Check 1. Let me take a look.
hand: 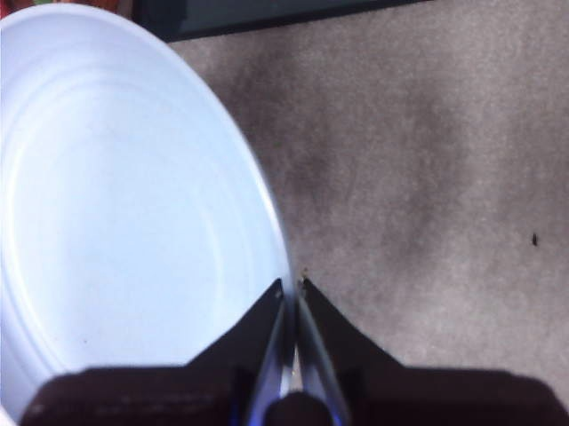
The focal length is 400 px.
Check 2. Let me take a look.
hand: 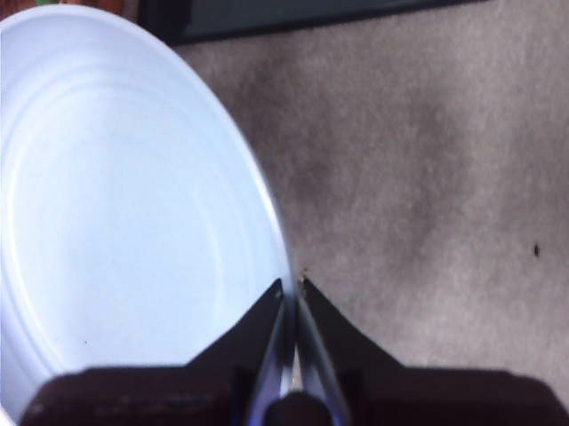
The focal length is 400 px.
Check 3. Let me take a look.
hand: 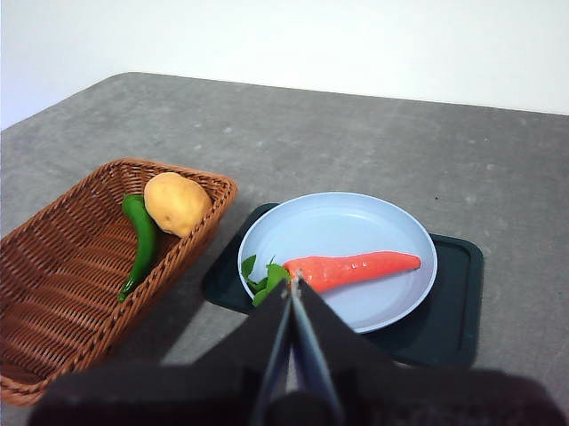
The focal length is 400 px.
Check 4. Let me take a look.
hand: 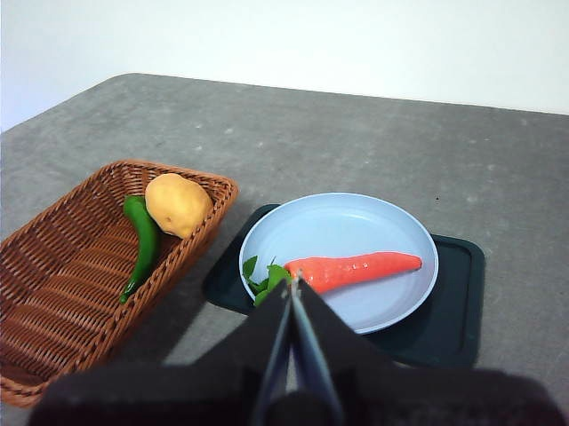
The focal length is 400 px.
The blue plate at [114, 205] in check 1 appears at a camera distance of 174mm.
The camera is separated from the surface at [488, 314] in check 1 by 197mm.
